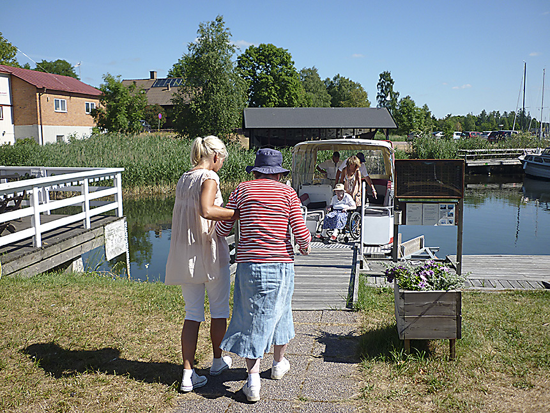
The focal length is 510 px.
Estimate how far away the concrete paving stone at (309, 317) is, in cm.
592.6
